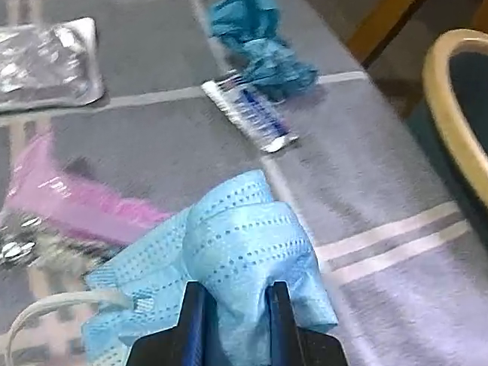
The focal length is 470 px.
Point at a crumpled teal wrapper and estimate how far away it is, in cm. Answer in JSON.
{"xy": [258, 42], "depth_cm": 25.3}
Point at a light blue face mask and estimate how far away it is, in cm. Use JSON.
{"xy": [243, 245], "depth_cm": 11.6}
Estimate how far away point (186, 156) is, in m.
0.244
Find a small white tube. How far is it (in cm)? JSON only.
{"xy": [251, 114], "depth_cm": 26.3}
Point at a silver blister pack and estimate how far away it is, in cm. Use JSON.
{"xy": [17, 68], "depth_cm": 23.4}
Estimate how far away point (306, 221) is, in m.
0.242
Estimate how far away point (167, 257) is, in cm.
13.1
